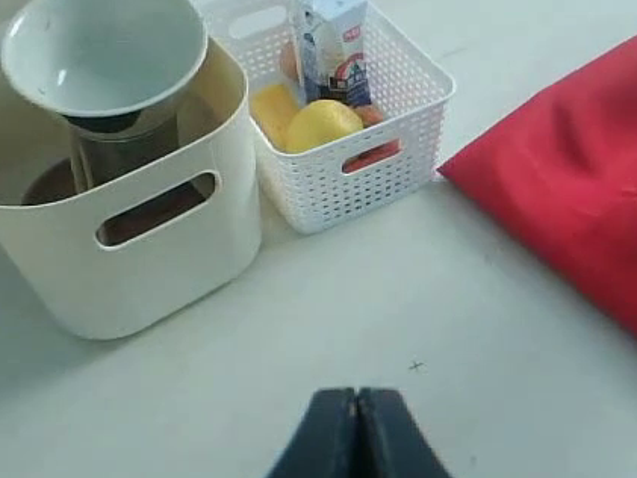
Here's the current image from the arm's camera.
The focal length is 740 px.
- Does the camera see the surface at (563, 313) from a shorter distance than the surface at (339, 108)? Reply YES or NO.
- YES
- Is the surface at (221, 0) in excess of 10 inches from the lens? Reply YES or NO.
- YES
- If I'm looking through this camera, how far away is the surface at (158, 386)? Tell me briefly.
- 19.1 inches.
